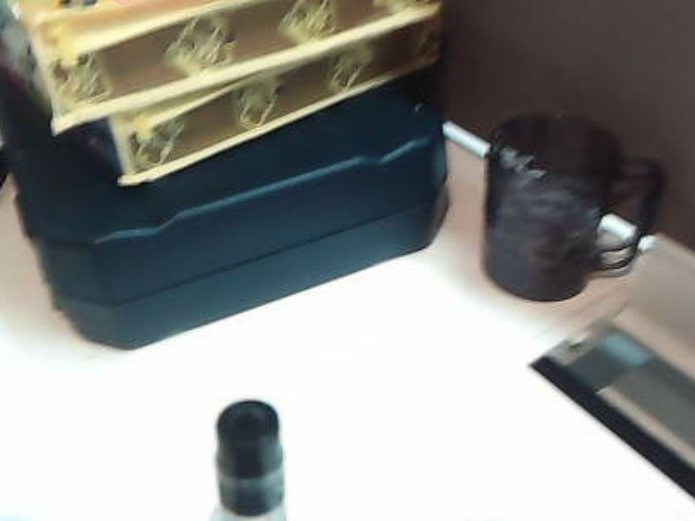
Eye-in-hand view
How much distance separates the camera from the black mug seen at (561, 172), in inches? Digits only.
18.9
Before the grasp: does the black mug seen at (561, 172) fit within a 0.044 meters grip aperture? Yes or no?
No
